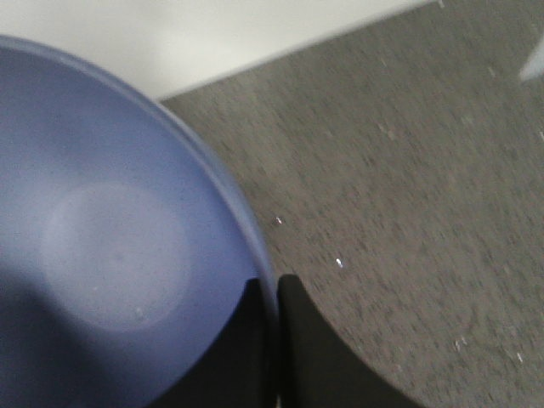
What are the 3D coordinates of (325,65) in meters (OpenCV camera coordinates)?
(0.048, -0.122, 0.393)

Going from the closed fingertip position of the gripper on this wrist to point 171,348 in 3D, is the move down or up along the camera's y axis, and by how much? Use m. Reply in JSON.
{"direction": "down", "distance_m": 0.021}

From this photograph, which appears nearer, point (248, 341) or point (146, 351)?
point (248, 341)

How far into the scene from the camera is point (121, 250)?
14.5 cm

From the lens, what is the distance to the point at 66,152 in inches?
5.38

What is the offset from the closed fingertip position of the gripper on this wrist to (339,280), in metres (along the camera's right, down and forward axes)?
(0.048, 0.033, 0.200)

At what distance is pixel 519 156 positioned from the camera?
1.086ft

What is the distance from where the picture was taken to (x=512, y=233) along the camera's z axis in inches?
12.28

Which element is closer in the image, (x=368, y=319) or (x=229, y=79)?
(x=368, y=319)

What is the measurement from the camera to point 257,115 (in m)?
0.387

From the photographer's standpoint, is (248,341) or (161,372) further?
(161,372)

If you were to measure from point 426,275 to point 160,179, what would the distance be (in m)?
0.237

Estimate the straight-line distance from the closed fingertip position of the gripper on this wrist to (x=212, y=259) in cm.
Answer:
3.1

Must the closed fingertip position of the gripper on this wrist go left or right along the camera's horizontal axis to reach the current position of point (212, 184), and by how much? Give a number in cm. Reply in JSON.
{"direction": "left", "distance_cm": 2.1}

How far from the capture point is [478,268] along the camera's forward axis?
30.7cm

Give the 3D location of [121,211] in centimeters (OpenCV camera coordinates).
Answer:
(-5.3, 0.5, 14.2)

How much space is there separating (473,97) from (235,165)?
0.213 meters

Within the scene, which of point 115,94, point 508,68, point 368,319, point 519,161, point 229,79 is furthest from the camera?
point 229,79

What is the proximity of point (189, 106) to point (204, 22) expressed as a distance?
0.078m

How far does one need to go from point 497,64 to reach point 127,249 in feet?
1.152

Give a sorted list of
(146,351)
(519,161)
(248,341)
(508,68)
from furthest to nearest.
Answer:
(508,68)
(519,161)
(146,351)
(248,341)

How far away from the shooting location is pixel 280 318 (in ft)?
0.323

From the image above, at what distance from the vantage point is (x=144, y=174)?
0.451 ft

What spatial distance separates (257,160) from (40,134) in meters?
0.246

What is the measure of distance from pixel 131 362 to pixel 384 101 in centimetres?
30.1

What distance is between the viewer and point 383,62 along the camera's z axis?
1.254 ft

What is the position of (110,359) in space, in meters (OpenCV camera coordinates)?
(-0.058, 0.058, 0.148)
